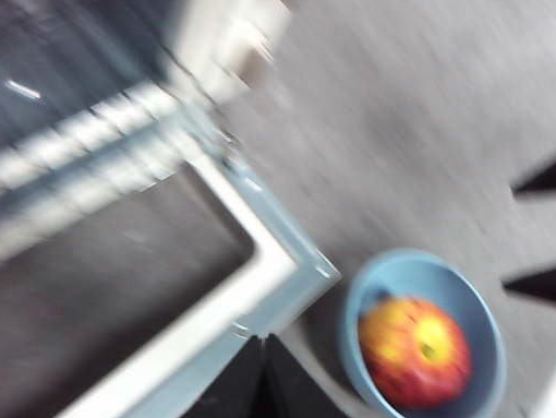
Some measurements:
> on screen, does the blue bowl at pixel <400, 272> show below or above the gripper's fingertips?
above
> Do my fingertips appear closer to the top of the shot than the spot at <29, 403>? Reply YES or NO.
YES
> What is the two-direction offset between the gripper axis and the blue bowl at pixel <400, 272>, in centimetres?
right: 10.1 cm, down: 9.0 cm
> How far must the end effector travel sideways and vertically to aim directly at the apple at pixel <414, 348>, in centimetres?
right: 9.6 cm, down: 11.4 cm
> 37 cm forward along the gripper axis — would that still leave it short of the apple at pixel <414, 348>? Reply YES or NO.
NO
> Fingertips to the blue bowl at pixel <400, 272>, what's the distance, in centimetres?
26.9 cm
